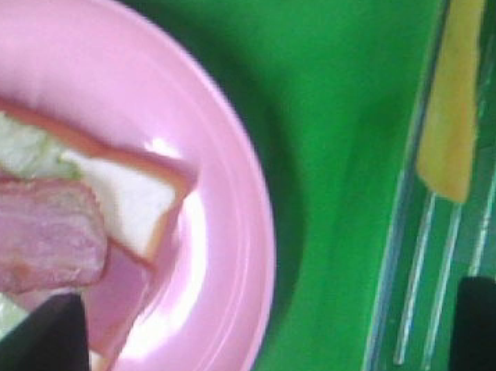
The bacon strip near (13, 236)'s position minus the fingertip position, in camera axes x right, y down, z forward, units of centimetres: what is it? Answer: [-9.4, 0.0, 14.8]
